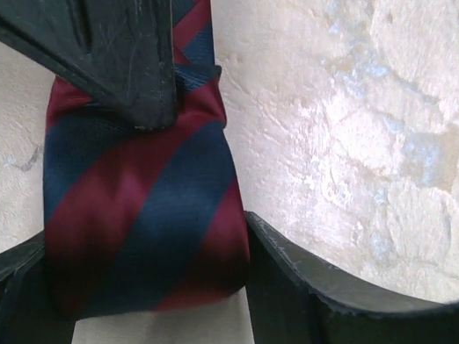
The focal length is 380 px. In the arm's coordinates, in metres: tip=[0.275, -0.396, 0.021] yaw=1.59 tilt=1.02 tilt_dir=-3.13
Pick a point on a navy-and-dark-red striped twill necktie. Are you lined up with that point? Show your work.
Navy-and-dark-red striped twill necktie: pixel (146, 233)
Where the gripper would land, going straight down: (164, 218)
Offset right in the picture ≈ -0.004 m
Offset up in the picture ≈ -0.005 m
Picture right, in the arm's axes = (cos(yaw), sin(yaw)) = (cos(1.59), sin(1.59)) = (-0.019, 1.000)
Picture up, in the arm's axes = (-sin(yaw), cos(yaw)) = (-1.000, -0.019)
Move = offset right × picture right + offset up × picture up = -0.004 × (-0.019, 1.000) + (-0.005) × (-1.000, -0.019) = (0.005, -0.004) m
New position = tip + move = (0.275, -0.396) + (0.005, -0.004) = (0.280, -0.400) m
Distance to move = √(0.005² + (-0.004)²) = 0.006 m
Lined up (within 0.02 m)? 0.006 < 0.02, so yes
